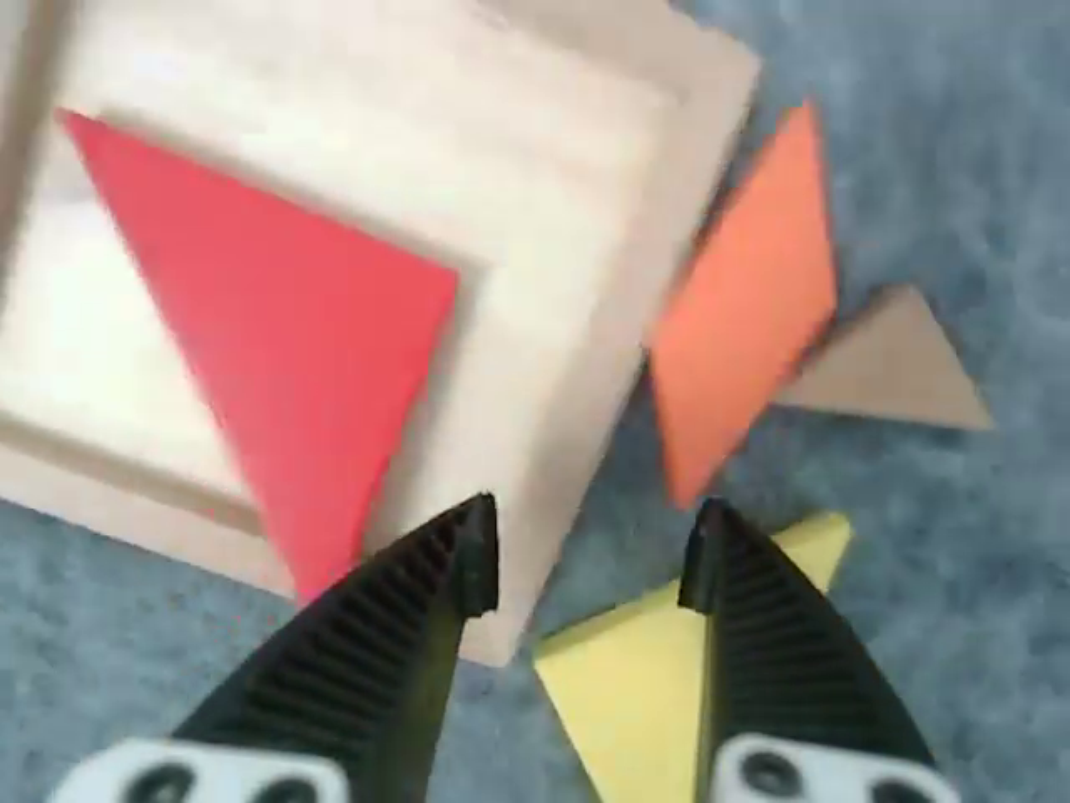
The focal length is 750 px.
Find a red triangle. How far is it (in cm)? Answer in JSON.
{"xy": [306, 325], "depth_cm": 13.3}
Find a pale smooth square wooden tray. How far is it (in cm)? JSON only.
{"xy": [537, 143], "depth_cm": 13.6}
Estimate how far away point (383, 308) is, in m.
0.134
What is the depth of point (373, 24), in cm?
13.0
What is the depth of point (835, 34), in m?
0.136
